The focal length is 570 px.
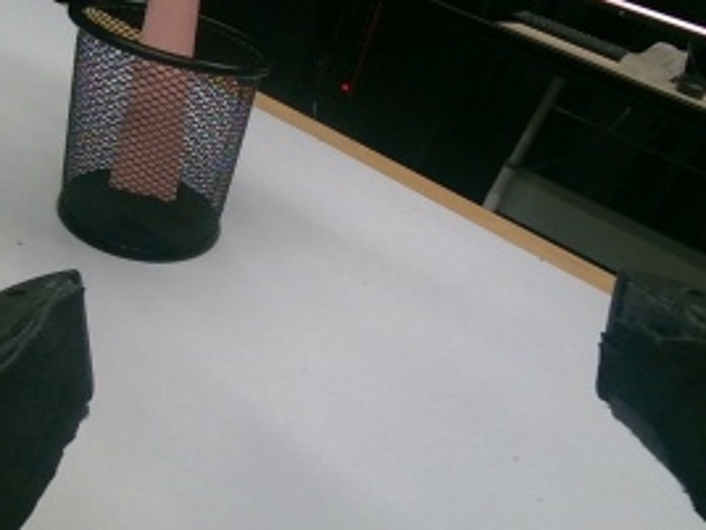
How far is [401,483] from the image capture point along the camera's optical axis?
0.212 meters

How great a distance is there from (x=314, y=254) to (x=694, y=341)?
10.26 inches

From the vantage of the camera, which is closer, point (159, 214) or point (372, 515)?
point (372, 515)

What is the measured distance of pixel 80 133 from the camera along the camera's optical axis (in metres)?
0.239

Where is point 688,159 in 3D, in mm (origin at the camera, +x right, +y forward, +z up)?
(877, 1589, 278)

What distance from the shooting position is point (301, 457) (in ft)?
0.673

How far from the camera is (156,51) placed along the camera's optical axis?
0.213m

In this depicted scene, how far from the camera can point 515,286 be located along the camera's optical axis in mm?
383

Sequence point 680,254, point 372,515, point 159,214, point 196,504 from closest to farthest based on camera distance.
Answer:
point 196,504 → point 372,515 → point 159,214 → point 680,254

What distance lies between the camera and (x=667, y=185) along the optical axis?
1635mm

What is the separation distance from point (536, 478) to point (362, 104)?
1.768m

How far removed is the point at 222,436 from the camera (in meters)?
0.199

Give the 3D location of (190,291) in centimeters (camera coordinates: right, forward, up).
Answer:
(-7.5, 25.9, -1.2)

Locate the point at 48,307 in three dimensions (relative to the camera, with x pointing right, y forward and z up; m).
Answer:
(-0.039, 0.071, -0.006)

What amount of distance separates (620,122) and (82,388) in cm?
178.1

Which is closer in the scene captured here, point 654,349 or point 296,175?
point 654,349

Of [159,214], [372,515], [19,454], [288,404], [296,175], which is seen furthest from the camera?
[296,175]

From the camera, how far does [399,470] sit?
217 mm

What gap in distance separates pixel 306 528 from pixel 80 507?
6.9 centimetres

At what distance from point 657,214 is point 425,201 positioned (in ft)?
4.719

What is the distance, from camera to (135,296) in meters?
0.242

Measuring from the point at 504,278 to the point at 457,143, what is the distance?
1.447 m

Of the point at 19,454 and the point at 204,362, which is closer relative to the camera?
the point at 19,454
